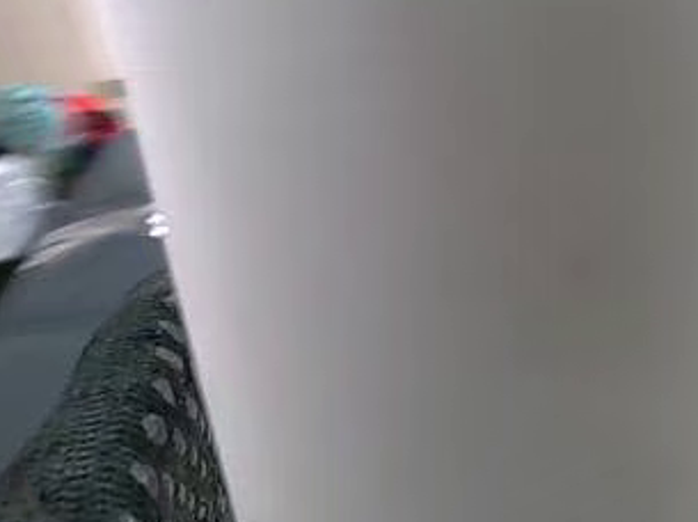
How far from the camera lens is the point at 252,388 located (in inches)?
2.20

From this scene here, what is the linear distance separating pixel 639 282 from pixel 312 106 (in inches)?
0.81

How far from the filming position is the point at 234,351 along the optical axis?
2.22 inches

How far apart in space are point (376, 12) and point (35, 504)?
0.037 meters

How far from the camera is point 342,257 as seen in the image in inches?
2.12

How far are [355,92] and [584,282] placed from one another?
1.7 centimetres

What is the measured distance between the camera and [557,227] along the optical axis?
0.167 ft

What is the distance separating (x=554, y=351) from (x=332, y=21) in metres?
0.022

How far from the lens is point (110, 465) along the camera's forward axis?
62 millimetres

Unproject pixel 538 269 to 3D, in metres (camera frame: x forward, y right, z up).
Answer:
(0.052, 0.011, 0.000)

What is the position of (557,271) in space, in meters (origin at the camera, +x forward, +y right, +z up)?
(0.052, 0.012, -0.001)

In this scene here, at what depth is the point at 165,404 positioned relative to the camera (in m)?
0.067

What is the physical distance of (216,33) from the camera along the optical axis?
0.051 meters

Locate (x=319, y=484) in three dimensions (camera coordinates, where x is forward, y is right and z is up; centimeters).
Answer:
(5.5, -0.2, -1.3)

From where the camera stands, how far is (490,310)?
53 millimetres

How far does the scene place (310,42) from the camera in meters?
0.049
